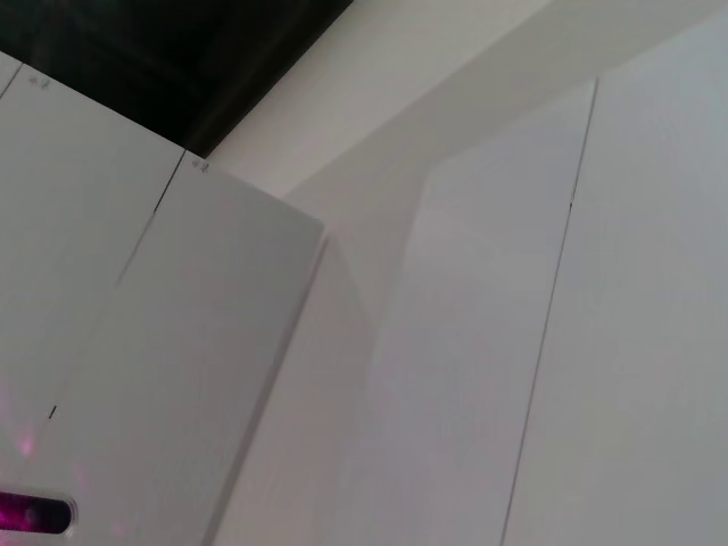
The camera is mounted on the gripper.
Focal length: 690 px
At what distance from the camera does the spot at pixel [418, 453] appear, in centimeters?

88.8

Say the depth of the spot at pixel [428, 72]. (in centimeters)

153.8

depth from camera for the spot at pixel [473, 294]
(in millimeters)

945

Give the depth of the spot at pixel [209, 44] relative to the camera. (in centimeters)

347.1

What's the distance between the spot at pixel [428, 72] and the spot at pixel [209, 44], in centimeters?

226.0

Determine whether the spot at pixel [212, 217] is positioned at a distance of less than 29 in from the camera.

no

